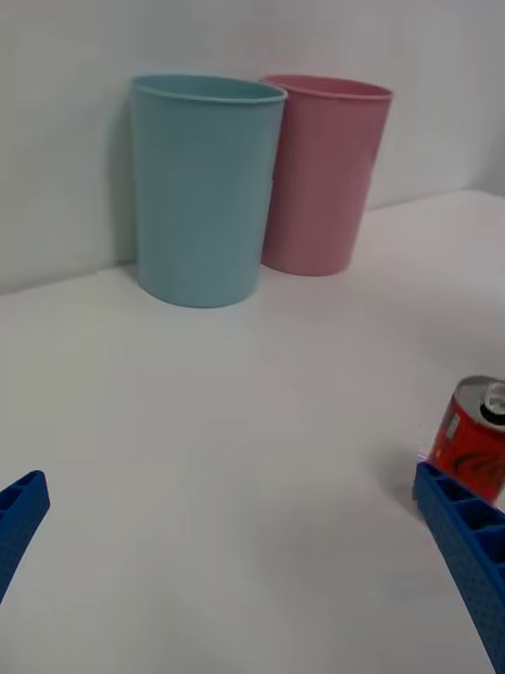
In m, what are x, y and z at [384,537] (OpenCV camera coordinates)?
(0.089, 0.135, 0.333)

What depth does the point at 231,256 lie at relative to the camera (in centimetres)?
53.6

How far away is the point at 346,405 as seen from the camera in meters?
0.44

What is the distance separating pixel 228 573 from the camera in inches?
11.71

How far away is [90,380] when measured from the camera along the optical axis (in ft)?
1.43

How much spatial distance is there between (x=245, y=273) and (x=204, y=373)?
15.2cm

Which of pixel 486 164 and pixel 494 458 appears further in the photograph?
pixel 486 164

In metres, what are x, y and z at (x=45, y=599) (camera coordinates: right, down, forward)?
(-0.118, 0.150, 0.272)

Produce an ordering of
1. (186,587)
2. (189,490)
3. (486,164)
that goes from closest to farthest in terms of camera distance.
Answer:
(186,587) → (189,490) → (486,164)

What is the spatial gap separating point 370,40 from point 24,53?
485 millimetres

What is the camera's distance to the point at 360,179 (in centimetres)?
60.7

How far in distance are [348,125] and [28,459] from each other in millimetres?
469

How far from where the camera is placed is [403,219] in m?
0.88

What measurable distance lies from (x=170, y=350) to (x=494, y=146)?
0.92m

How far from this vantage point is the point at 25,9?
44.5cm

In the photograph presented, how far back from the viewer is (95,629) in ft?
0.86

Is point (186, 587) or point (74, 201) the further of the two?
point (74, 201)

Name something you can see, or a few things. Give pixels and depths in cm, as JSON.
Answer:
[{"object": "light blue bin", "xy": [205, 188], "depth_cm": 48.3}, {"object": "can", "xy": [483, 438], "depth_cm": 29.7}]
